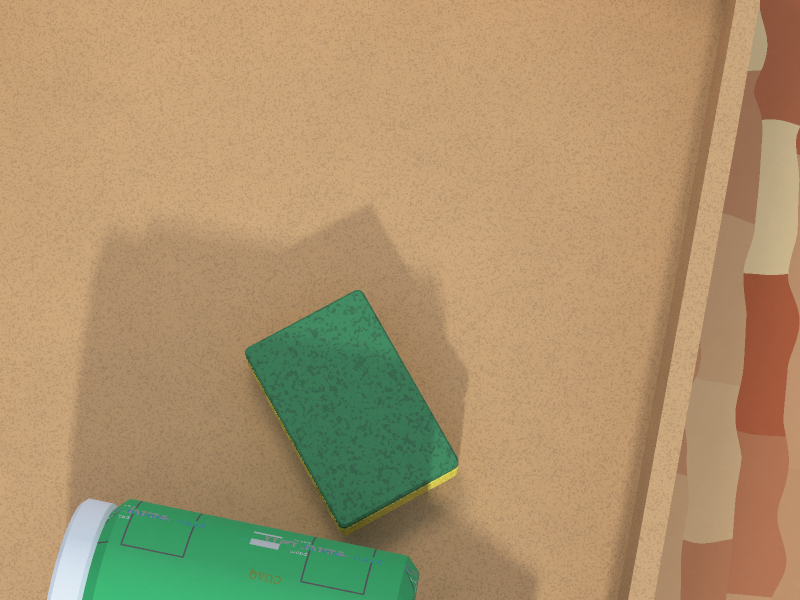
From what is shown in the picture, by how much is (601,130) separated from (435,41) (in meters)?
0.093

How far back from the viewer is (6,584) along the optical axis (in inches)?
40.68

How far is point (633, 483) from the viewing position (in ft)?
3.428

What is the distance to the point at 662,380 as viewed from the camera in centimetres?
101.9

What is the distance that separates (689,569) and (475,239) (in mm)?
186

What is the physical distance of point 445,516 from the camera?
1.041 meters

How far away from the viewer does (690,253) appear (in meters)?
1.000

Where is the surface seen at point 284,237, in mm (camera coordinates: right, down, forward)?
(-55, -30, 1077)

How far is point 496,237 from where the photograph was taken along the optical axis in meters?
1.077

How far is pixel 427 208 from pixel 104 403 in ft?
0.591

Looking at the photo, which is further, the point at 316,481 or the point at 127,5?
the point at 127,5

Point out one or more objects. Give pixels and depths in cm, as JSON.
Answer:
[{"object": "sponge", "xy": [352, 412], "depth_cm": 102.9}]

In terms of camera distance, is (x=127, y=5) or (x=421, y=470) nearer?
(x=421, y=470)

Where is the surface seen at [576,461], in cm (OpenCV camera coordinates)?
(8.2, 7.5, 104.8)

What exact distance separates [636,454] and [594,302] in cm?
7.6

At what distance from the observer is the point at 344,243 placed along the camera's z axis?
1.077 m

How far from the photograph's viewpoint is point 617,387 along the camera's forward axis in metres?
1.057

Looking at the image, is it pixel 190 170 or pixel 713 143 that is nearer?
pixel 713 143
